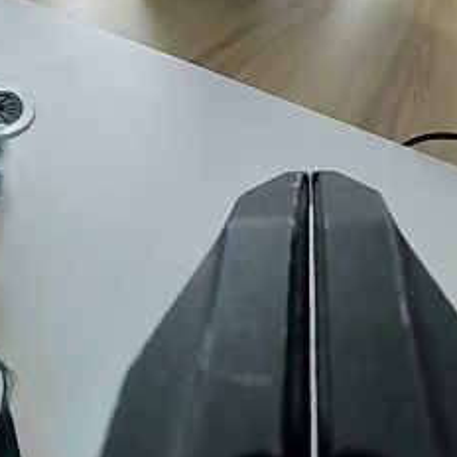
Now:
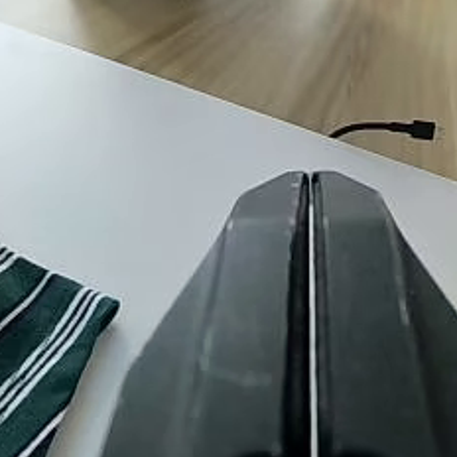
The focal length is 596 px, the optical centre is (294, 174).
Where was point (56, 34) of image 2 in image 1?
[135, 36]
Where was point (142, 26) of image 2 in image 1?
[213, 30]
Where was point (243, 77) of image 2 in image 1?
[313, 83]
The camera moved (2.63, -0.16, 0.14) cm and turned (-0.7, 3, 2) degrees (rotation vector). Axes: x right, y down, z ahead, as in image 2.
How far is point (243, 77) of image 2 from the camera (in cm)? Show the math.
Same point in image 1: (313, 83)
Lens distortion: small
Corrected for the turn = (313, 83) rotated by (0.7, -3, -2) degrees = (278, 75)
Shift in x = 278 − 243 = 35 px
Pixels from centre = 278 − 294 = -16 px
Depth = (focal length × move right − pixels from centre × move ahead) / shift = (596 × 2.63 − (-16) × 0.14) / 35 = (1567.48 − (-2.24)) / 35 = 1569.72 / 35 = 44.8 cm
